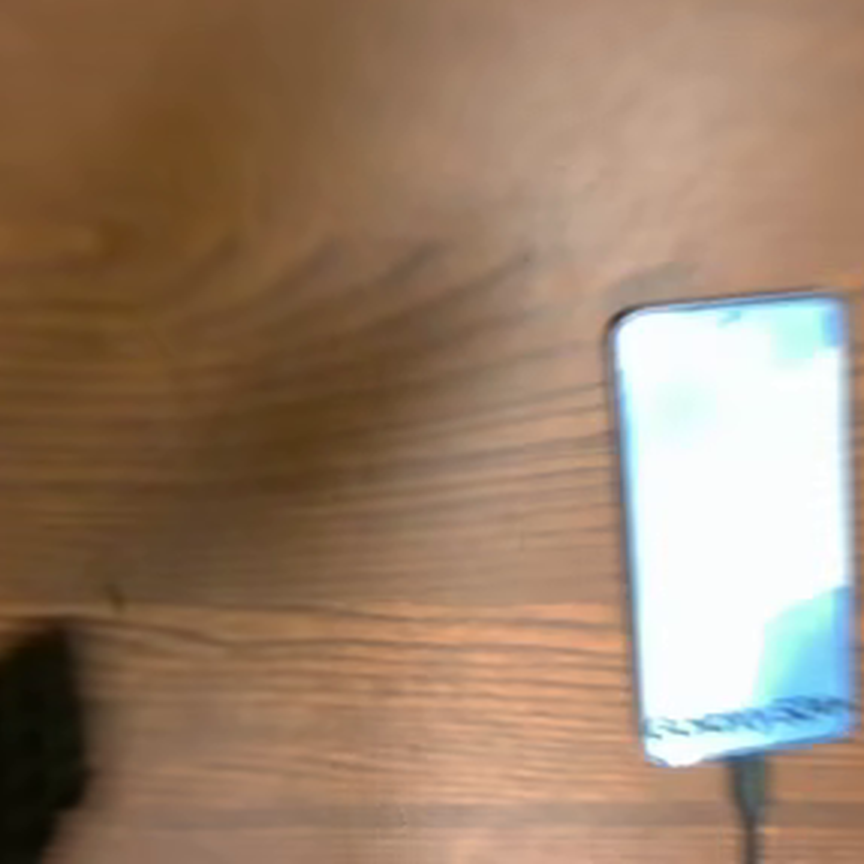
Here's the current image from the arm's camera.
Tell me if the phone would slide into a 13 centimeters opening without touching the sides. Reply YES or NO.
YES

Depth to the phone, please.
31.7 centimeters

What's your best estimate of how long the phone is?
15.8 centimeters

